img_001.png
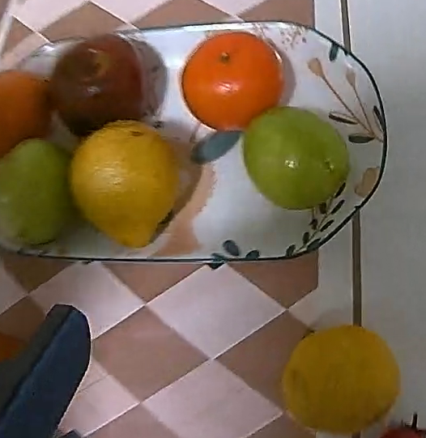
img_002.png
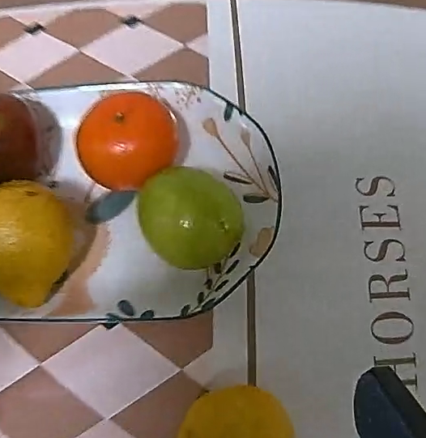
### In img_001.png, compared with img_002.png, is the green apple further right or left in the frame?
right

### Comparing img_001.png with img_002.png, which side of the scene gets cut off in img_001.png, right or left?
right

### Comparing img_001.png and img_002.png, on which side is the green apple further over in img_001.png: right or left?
right

